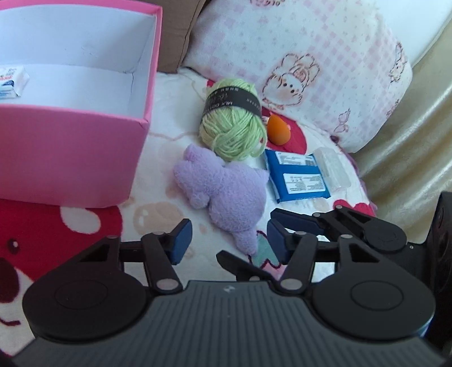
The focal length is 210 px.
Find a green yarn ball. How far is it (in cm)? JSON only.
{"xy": [232, 124], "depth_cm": 22.3}
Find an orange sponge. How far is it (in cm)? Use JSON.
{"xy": [278, 131], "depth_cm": 33.4}
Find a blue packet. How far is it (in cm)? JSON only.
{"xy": [299, 176], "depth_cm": 29.8}
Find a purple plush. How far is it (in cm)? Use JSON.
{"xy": [226, 186], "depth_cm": 19.9}
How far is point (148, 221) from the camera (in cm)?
17.3
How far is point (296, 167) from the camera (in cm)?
30.3
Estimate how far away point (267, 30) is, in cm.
27.9
